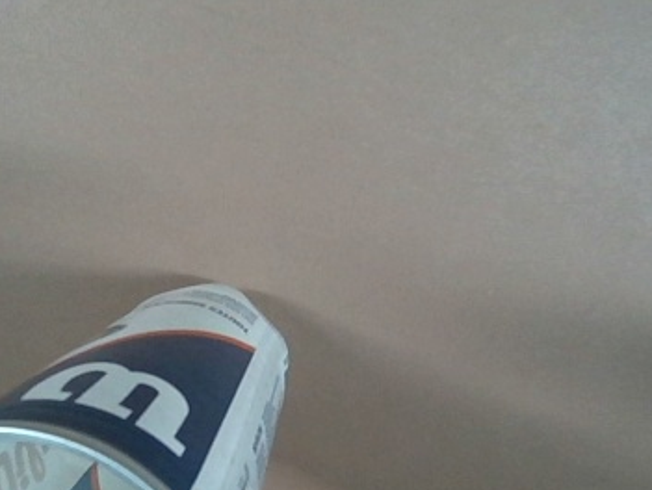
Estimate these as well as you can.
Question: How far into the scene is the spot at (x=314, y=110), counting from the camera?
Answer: I'd estimate 32.4cm.

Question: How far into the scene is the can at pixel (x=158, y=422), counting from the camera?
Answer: I'd estimate 15.7cm.

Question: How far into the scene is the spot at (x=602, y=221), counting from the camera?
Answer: I'd estimate 33.9cm.

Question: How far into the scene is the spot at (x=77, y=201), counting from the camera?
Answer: I'd estimate 32.2cm.

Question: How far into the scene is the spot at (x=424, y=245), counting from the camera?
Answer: I'd estimate 33.5cm.

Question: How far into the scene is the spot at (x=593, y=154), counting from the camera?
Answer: I'd estimate 33.4cm.

